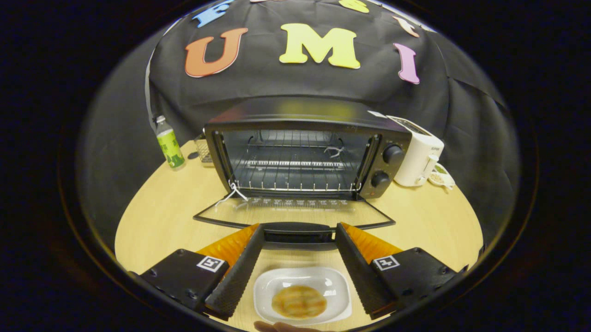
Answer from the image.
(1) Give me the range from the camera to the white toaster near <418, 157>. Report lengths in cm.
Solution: Somewhere near 27.5 centimeters.
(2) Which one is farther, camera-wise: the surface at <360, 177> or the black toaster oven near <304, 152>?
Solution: I'd go with the black toaster oven near <304, 152>.
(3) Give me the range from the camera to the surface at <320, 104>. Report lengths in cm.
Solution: It's about 27.6 centimeters away.
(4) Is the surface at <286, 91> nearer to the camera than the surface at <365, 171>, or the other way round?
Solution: It's the surface at <365, 171>.
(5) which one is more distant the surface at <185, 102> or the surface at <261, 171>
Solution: It would be the surface at <185, 102>.
